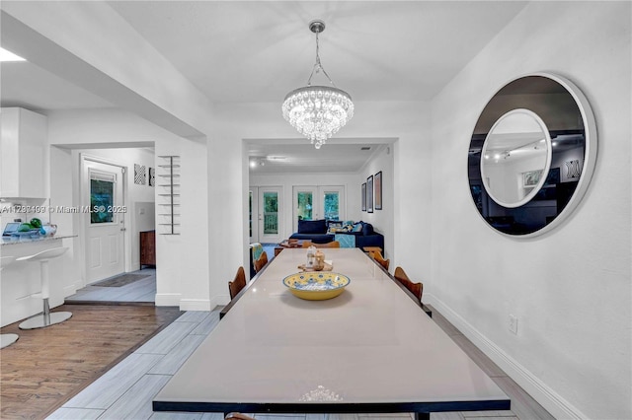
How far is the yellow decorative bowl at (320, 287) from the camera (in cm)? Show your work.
Edges: (282, 282), (350, 282)
True span: about 35.5 cm
Span in the image = 350 - 282 = 68 px
Focal length: about 280 px
Distance from the camera = focal length * true span / span in the image = 280 * 35.5 / 68 = 146.2 cm
